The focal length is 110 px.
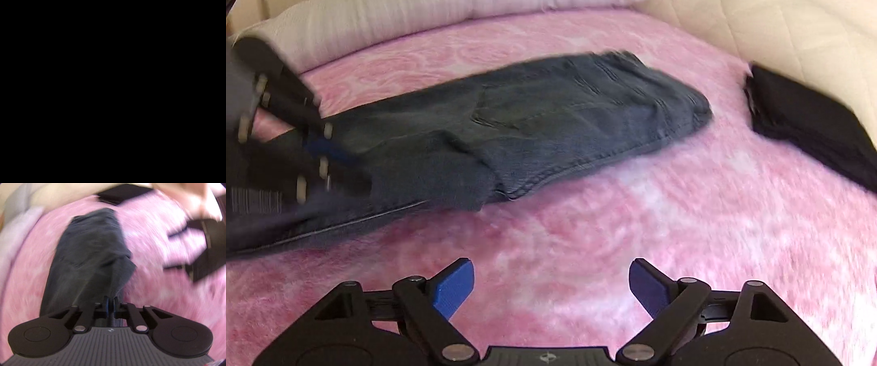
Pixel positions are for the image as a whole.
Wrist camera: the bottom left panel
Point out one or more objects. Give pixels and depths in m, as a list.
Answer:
- pink blanket (148, 281): 0.218 m

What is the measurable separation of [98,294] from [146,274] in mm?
113

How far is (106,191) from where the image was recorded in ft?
1.738

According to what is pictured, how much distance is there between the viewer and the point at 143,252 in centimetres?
25.7

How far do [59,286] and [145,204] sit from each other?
1.713ft

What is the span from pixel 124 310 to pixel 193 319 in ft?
0.563

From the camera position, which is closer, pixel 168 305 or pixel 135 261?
pixel 168 305

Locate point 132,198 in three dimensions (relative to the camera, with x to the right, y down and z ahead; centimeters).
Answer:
(11.0, -42.7, 46.6)

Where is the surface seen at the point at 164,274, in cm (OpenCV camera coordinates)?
(11.6, -0.2, 21.8)

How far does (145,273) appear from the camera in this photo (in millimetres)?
229

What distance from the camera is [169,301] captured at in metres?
0.187

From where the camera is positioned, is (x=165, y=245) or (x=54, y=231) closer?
(x=165, y=245)

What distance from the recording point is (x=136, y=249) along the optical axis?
0.268m

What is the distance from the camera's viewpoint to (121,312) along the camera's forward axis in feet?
0.317

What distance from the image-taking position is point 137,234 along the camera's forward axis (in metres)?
0.296

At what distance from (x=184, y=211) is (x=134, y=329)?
582 mm

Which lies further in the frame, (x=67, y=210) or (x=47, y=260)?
(x=67, y=210)

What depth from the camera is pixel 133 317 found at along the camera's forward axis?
0.075m
